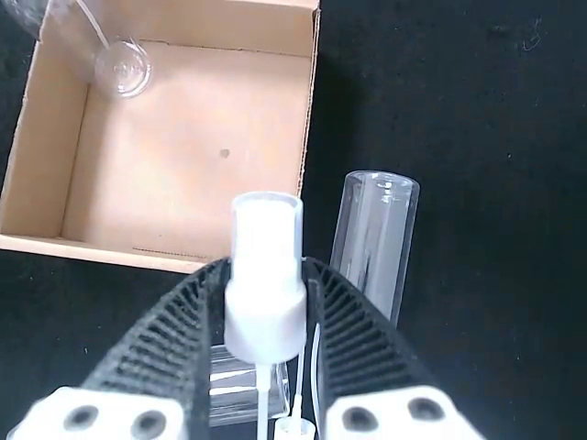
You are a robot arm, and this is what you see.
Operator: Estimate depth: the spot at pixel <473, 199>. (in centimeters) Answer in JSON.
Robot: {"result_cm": 25.4}
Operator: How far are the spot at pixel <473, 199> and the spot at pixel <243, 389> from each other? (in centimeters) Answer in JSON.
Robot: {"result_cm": 18.0}
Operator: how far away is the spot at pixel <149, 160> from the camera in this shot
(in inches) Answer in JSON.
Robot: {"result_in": 10.7}
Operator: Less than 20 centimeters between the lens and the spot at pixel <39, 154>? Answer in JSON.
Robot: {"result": false}
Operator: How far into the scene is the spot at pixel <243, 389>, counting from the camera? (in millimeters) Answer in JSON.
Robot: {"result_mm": 248}
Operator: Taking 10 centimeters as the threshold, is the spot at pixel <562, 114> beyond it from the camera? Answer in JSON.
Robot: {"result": true}
